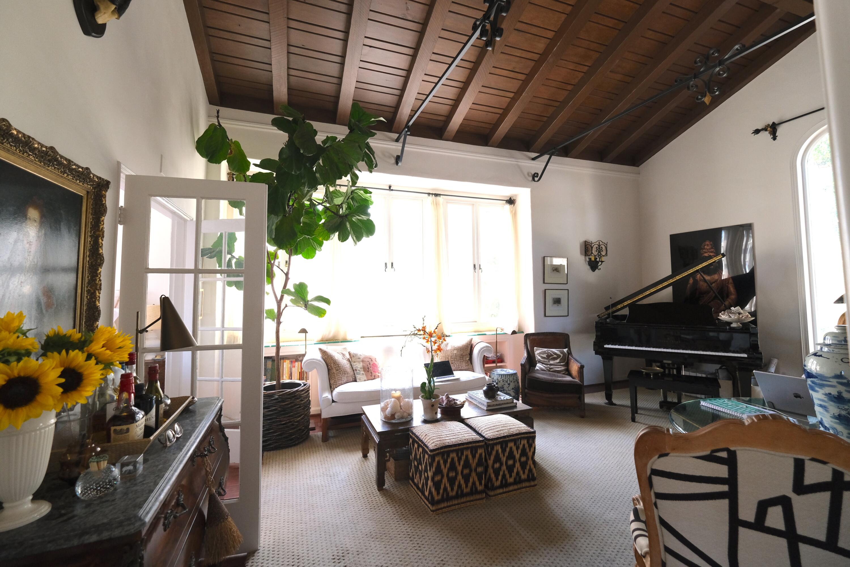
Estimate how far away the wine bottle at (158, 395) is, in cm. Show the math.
Edge pixels: (149, 366), (160, 427)
Actual size ≈ 23.3 cm
Size in pixels = √((160 − 149)² + (427 − 366)²) = 62 px
Focal length ≈ 350 px
Depth = focal length × actual size / size in pixels = 350 × 23.3 / 62 = 131.5 cm
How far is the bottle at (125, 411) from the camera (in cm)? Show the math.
Edge pixels: (123, 373), (127, 441)
Actual size ≈ 23.4 cm
Size in pixels = √((127 − 123)² + (441 − 373)²) = 68 px
Depth = focal length × actual size / size in pixels = 350 × 23.4 / 68 = 120.4 cm
